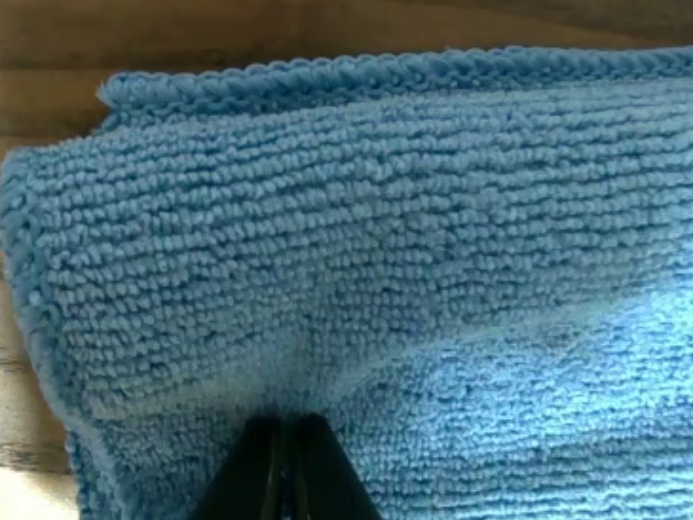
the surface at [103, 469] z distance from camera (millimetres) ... 87
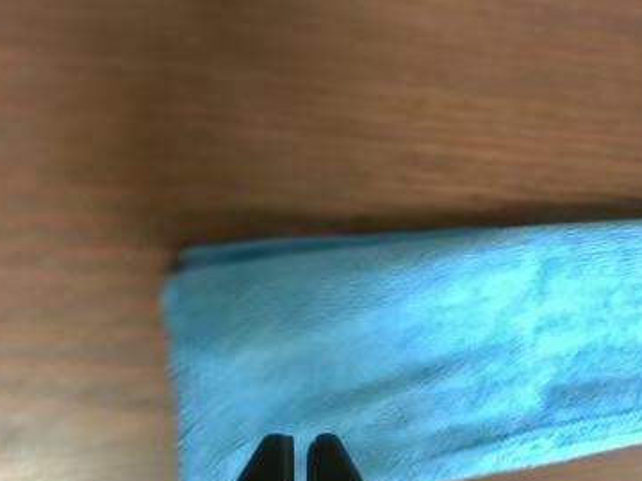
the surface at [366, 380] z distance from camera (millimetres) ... 220
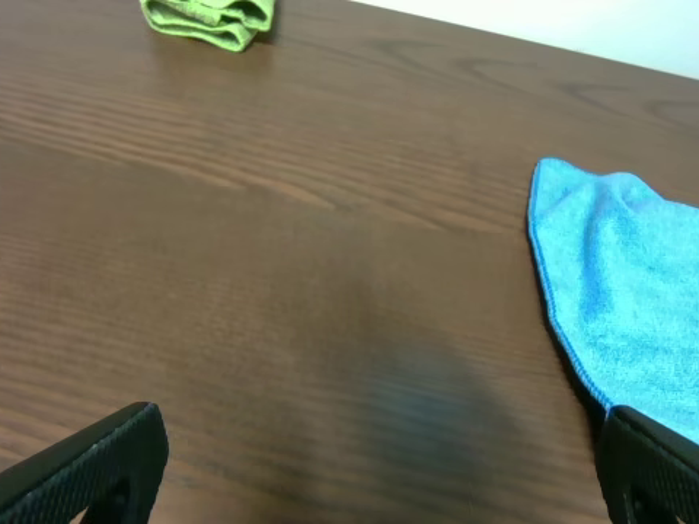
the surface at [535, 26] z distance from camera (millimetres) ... 541
